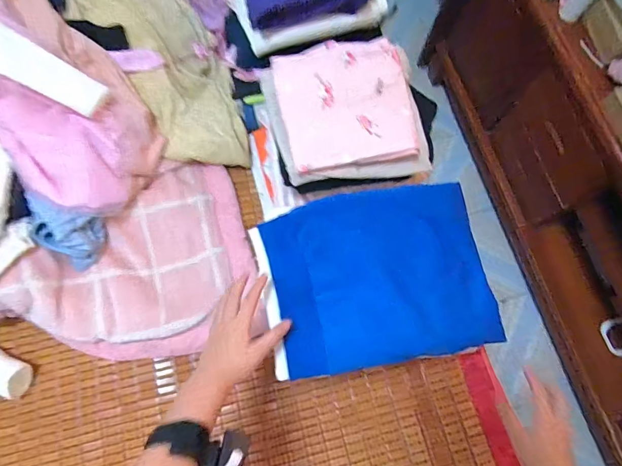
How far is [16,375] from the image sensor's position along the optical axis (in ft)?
2.20

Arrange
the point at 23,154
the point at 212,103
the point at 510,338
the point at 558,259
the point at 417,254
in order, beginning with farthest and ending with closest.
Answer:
the point at 510,338, the point at 558,259, the point at 212,103, the point at 23,154, the point at 417,254

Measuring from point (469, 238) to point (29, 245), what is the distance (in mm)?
717

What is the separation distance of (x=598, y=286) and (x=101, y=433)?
49.37 inches

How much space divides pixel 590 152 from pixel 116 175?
3.478 feet

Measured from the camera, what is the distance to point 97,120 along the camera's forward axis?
0.68 m

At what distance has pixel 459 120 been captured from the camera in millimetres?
1445

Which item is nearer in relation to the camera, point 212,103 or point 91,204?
point 91,204

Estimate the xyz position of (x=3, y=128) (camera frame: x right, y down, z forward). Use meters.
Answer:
(-0.501, -0.171, 0.644)

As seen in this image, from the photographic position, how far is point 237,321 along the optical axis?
0.50m

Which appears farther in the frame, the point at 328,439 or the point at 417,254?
the point at 328,439

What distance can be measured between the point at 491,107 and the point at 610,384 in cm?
86.7

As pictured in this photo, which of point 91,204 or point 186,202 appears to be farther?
point 186,202

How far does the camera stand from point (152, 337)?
0.67m

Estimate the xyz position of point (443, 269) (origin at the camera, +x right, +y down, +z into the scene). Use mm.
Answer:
(196, 55, 587)

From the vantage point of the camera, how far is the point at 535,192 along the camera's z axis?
1166 millimetres

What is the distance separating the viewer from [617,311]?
1.08 metres

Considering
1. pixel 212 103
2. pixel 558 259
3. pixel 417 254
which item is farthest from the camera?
pixel 558 259

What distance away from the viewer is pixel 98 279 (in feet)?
2.27

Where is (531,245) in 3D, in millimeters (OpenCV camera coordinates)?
(687, 40, 1231)

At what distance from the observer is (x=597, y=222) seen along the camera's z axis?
1.02 metres

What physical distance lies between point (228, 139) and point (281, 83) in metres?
0.20

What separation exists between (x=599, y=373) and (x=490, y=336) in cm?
78.9
